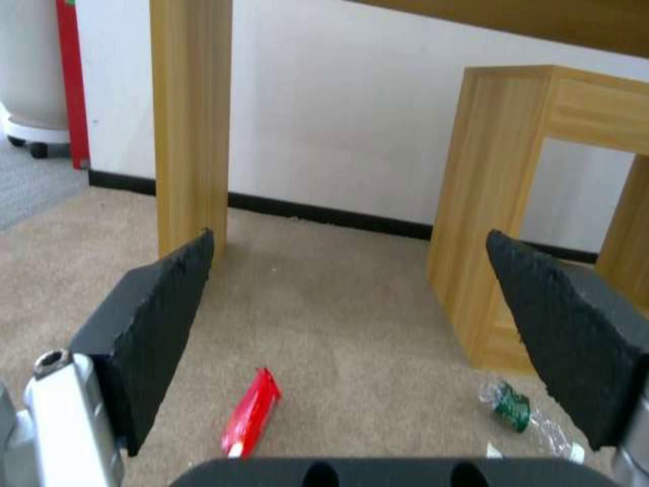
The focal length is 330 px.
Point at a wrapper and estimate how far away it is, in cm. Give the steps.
Position in the image: (251, 412)
Endpoints: (236, 406), (266, 422)
Apparent size = sqrt((266 - 236)^2 + (422 - 406)^2) = 34 px
Real size: about 5.1 cm
Depth = focal length * real size / apparent size = 330 * 5.1 / 34 = 49.5 cm
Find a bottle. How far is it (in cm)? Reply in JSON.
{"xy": [517, 408], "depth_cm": 57.0}
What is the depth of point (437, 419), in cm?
59.5
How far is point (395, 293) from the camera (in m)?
0.93
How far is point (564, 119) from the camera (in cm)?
58.5
